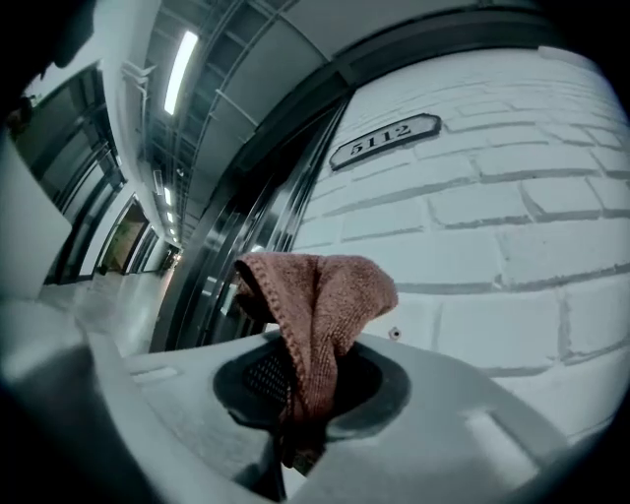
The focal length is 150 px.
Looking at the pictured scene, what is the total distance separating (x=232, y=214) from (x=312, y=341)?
2.232 m

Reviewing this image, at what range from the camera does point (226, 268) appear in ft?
3.341

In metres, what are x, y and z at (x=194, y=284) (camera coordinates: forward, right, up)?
(1.470, -1.461, -0.404)

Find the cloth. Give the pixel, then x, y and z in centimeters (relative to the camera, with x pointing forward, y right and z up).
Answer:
(323, 300), at (7.8, 0.4, -2.7)

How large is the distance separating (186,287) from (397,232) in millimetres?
2134

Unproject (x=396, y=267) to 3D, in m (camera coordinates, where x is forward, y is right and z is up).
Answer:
(0.148, 0.086, -0.017)

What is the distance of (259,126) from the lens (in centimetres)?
138.2

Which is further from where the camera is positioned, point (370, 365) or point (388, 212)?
point (388, 212)

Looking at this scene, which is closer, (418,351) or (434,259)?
(418,351)

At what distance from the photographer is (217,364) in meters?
0.044

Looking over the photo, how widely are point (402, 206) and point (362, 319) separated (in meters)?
0.166

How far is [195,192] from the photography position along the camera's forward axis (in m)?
2.594

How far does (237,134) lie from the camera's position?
1426mm

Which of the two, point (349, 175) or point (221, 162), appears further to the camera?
point (221, 162)

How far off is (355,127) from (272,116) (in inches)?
63.31

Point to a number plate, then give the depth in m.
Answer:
(386, 142), 0.246 m

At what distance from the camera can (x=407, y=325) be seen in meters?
0.116

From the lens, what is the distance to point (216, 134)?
1404 mm

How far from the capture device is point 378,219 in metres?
0.192
